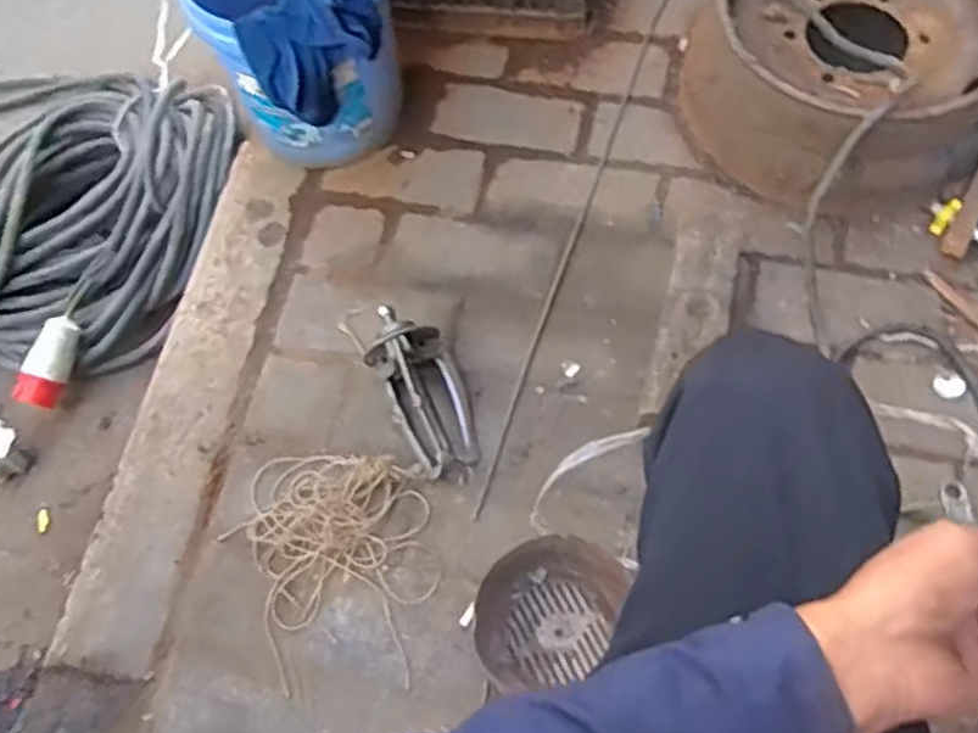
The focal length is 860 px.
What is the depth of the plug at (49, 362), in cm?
126.1
